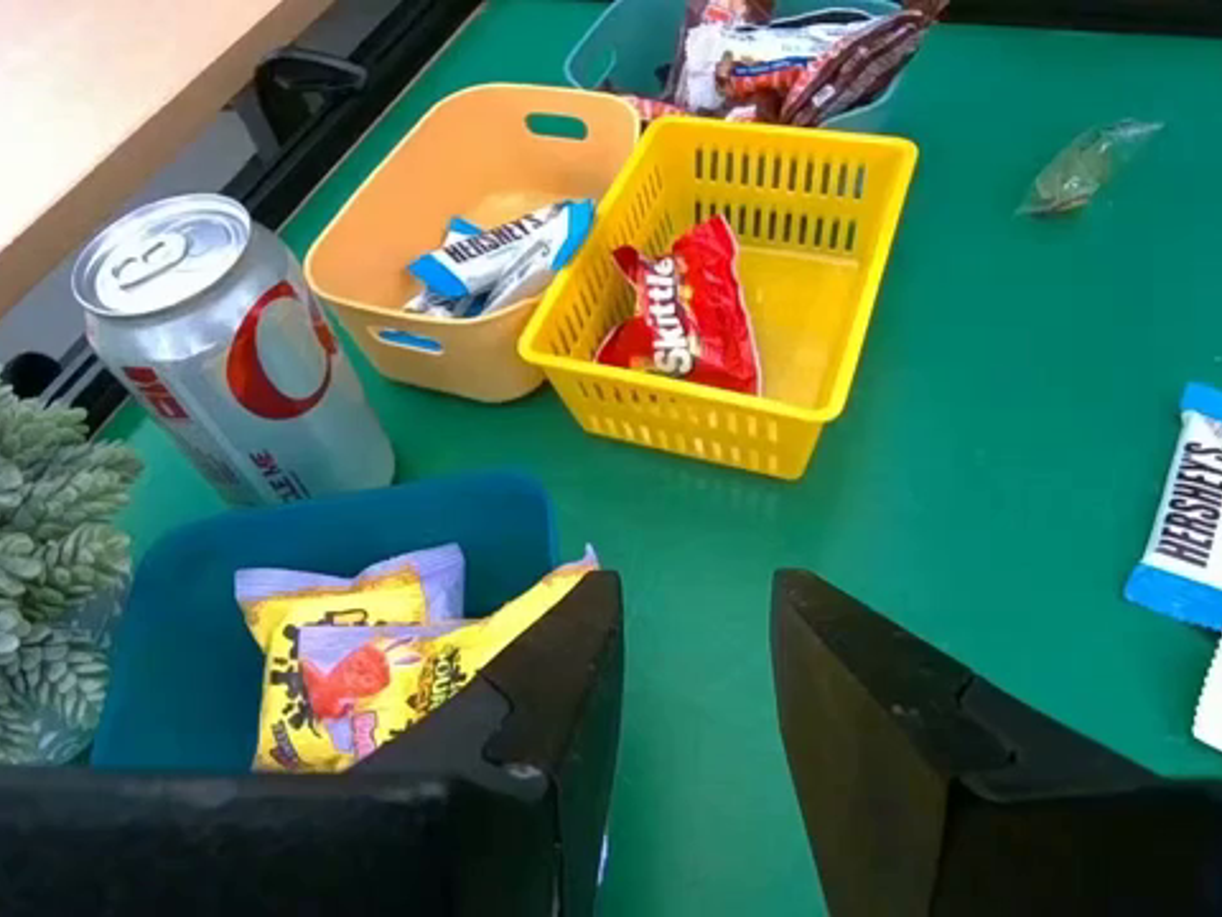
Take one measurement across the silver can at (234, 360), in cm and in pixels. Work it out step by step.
Actual size ≈ 5.8 cm
Endpoints: (148, 407), (321, 314)
Size in pixels = √((321 - 148)² + (407 - 314)²) = 196 px
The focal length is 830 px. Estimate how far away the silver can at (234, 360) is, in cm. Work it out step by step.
Distance = focal length · actual size / size in pixels = 830 · 5.8 / 196 = 24.6 cm
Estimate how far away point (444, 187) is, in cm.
40.3
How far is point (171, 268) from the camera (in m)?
0.237
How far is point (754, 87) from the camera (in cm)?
38.5
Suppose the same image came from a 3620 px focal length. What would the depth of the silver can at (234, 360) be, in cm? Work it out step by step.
Distance = focal length · actual size / size in pixels = 3620 · 5.8 / 196 = 107.1 cm
